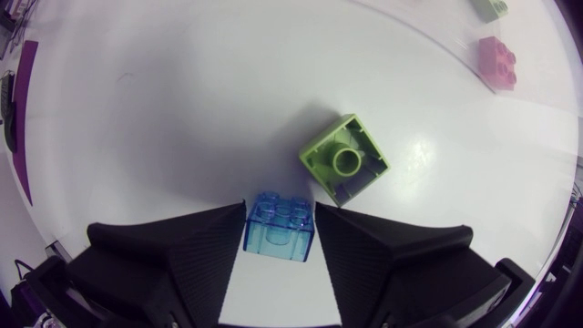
Looking at this photo, what's the depth of the translucent blue duplo brick at pixel (280, 231)?
Somewhere near 4.1 inches.
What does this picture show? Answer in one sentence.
It shows a close view of a gripper at a white surface with several toy building bricks on it.
What's the depth to the spot at pixel (189, 189)?
Around 4.8 inches.
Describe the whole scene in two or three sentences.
A gripper with two dark fingers reaches over a white surface, with a translucent toy brick between its fingertips. Another toy brick lies close by with its hollow underside showing, and two more are near the top right. Some cluttered, darker areas are visible around the edges of the surface.
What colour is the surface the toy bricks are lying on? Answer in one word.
White
